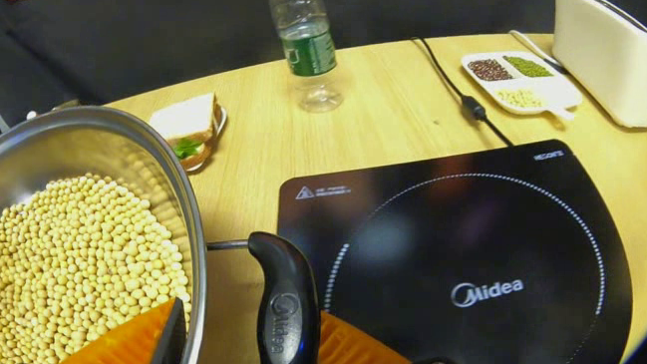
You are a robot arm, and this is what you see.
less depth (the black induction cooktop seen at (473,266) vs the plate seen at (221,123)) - The black induction cooktop.
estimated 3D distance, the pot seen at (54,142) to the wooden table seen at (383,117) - 36 centimetres.
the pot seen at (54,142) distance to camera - 17 centimetres.
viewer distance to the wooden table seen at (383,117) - 40 centimetres.
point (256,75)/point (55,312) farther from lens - Point (256,75).
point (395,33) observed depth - 59 centimetres.
